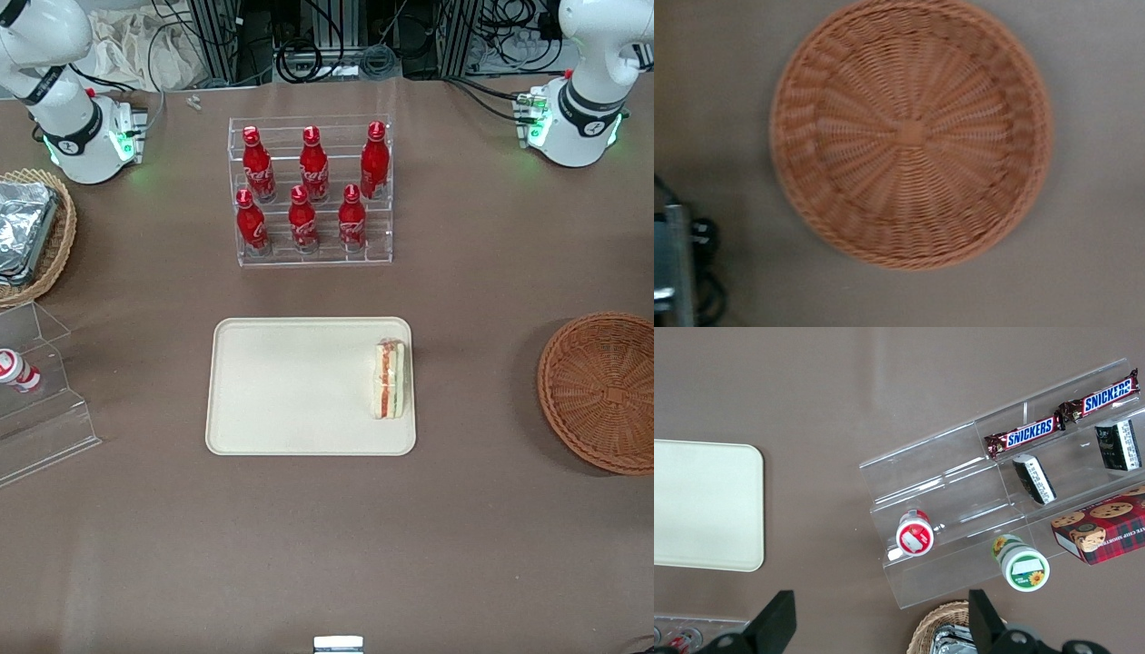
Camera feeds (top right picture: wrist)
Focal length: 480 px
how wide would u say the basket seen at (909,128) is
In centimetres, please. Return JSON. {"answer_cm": 29.0}
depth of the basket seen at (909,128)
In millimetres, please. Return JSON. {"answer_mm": 533}
